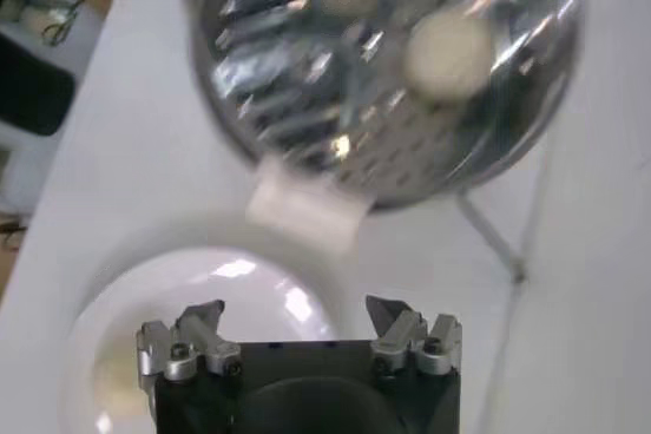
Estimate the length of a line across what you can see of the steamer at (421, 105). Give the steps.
Actual size ≈ 26.6 cm
Endpoints: (211, 105), (558, 105)
Size in pixels = 558 - 211 = 347 px
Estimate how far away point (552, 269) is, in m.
0.483
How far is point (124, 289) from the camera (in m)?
0.421
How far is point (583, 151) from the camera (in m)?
0.531
